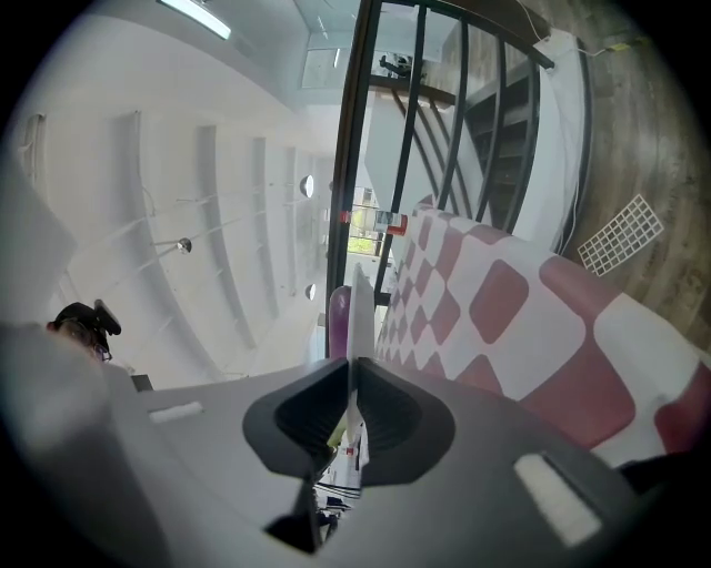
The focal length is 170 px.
Checking the surface at (246, 221) against the surface at (210, 285), the one with less depth is the surface at (210, 285).
From where the picture was taken, the surface at (397, 327) is about 0.6 m away.
The surface at (277, 182) appears at a camera distance of 4.1 m.
The surface at (210, 355) lies at roughly 2.8 m from the camera.
The distance from the camera to the surface at (226, 166) is 2.5 m.
